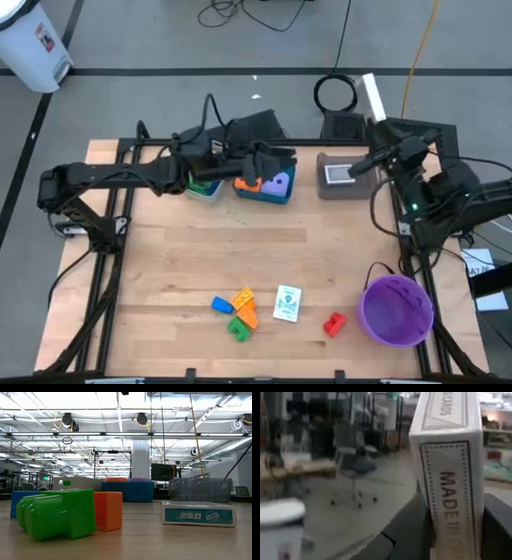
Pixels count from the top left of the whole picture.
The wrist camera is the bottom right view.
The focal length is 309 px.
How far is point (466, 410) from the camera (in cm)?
8.3
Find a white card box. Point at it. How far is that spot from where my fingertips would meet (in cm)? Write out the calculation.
Where the fingertips would meet: at (451, 505), depth ≈ 10.9 cm
White card box: at (448, 451), depth ≈ 7.7 cm
Forward = object depth − fingertip depth = 7.7 − 10.9 = -3.2 cm
Right of the fingertips ≈ -0.4 cm
Down from the fingertips ≈ -1.9 cm
Distance = √(forward² + right² + down²) = √((-3.2)² + (-0.4)² + (-1.9)²) = 3.7 cm
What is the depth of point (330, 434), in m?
3.671
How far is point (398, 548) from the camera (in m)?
0.066
